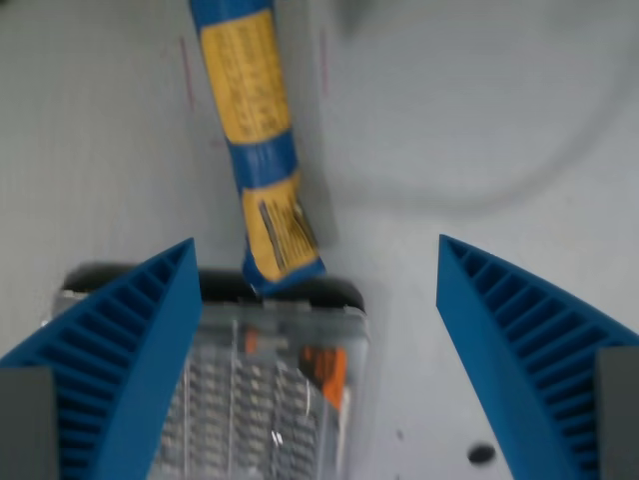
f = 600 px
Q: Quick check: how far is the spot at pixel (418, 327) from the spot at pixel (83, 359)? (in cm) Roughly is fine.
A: 26
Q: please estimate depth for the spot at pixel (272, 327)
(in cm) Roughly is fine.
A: 32
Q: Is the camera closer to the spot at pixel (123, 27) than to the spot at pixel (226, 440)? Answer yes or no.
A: yes
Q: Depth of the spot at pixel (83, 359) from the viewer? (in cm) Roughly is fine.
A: 10
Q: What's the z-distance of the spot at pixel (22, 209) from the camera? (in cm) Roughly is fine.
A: 31
